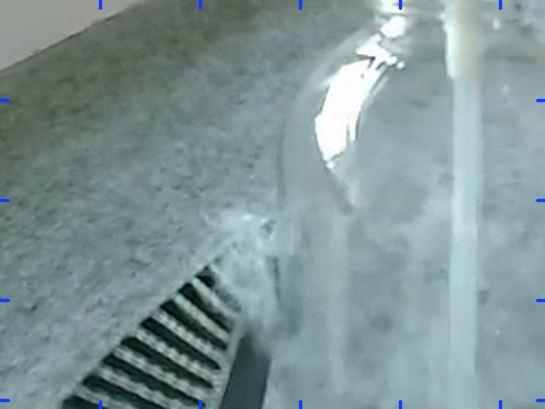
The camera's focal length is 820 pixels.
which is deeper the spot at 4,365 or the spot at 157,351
the spot at 4,365
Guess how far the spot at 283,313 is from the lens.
4.5 inches
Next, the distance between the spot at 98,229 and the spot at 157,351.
10.4 inches
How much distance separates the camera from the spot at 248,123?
16.3 inches
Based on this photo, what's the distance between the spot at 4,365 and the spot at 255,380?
8.7 inches
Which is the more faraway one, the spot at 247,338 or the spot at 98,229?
the spot at 98,229
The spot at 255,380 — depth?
4.4 inches
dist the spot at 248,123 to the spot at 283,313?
11.9 inches
